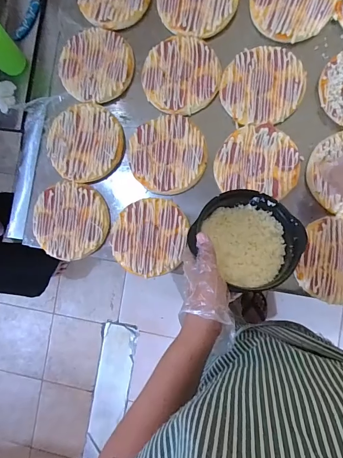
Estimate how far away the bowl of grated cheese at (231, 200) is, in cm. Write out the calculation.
Endpoints: (209, 201), (288, 278)
Real span ≈ 15.9 cm
Span in pixels = sqrt((288 - 209)^2 + (278 - 201)^2) = 110 px
Focal length ≈ 320 px
Depth = focal length * real span / span in pixels = 320 * 15.9 / 110 = 46.3 cm
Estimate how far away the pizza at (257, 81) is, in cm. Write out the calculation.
Endpoints: (220, 85), (306, 85)
Real span ≈ 16.0 cm
Span in pixels = 306 - 220 = 86 px
Depth = focal length * real span / span in pixels = 320 * 16.0 / 86 = 59.5 cm
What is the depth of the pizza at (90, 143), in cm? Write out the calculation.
Endpoints: (85, 102), (85, 183)
Real span ≈ 16.0 cm
Span in pixels = 183 - 102 = 81 px
Depth = focal length * real span / span in pixels = 320 * 16.0 / 81 = 63.2 cm
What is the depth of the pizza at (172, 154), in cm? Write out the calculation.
Endpoints: (167, 114), (167, 195)
Real span ≈ 15.4 cm
Span in pixels = 195 - 114 = 81 px
Depth = focal length * real span / span in pixels = 320 * 15.4 / 81 = 60.8 cm
